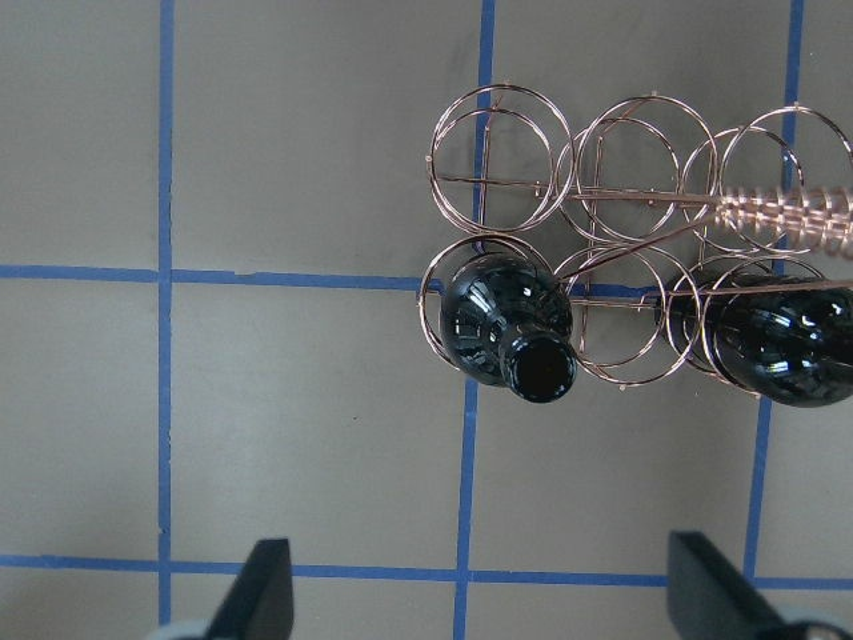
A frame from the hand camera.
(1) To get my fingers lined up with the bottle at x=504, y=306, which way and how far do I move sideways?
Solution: Right 0.026 m.
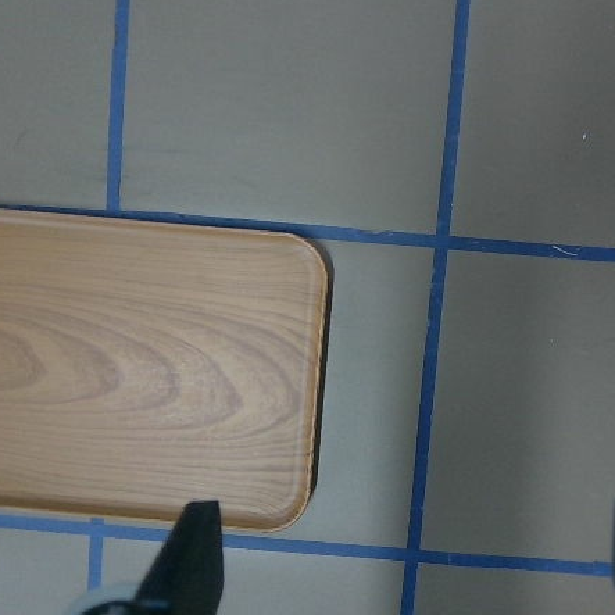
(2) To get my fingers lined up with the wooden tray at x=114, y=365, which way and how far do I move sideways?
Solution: Left 0.202 m.
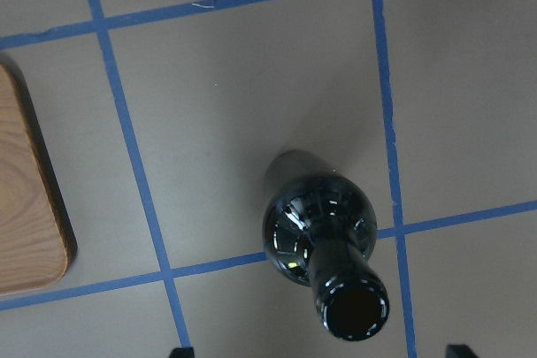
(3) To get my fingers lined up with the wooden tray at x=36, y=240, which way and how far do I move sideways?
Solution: Left 0.256 m.
